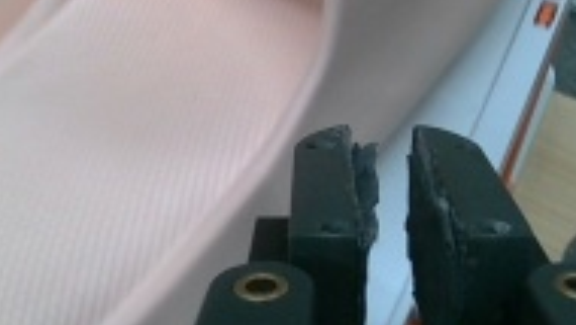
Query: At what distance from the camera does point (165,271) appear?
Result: 13 centimetres
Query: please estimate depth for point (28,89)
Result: 16 centimetres
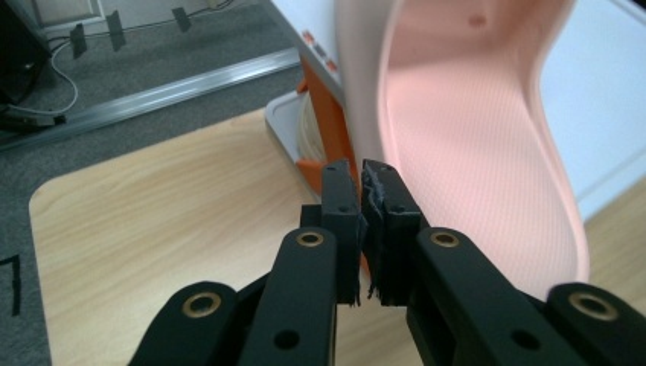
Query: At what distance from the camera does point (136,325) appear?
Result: 28 centimetres
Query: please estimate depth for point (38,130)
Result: 108 centimetres
